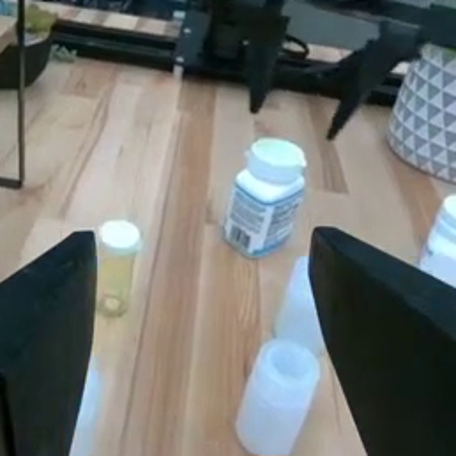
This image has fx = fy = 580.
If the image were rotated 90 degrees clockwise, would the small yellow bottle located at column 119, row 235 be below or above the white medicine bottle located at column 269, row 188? above
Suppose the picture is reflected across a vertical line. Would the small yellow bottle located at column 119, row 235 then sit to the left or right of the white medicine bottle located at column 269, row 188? right
